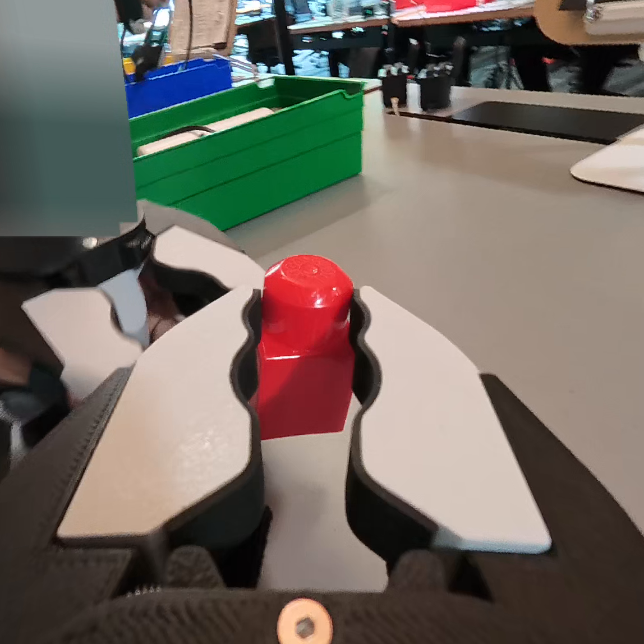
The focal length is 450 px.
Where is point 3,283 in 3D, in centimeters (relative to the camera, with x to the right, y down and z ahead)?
(-12.9, -1.7, 17.8)

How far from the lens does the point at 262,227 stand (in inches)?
18.99

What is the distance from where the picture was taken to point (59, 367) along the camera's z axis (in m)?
0.152

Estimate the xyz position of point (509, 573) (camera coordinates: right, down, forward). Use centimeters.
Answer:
(2.5, 3.3, 6.2)

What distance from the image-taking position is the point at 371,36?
7.938 feet

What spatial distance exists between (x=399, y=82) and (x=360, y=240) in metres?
0.501

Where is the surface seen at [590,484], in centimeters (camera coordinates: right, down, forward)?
(4.3, 2.6, 7.4)

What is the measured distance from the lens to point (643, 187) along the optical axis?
40.8 cm

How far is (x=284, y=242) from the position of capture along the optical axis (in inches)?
17.52

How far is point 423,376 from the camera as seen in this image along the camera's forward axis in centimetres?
9.6

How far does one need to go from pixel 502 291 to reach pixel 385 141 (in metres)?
0.405

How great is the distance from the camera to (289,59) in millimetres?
1647

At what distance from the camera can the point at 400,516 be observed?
69 millimetres

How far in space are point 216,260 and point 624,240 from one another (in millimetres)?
322

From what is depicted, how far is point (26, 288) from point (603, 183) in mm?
472

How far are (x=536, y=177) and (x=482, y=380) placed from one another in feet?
1.475

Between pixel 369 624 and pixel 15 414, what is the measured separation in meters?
0.257

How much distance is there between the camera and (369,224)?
448mm
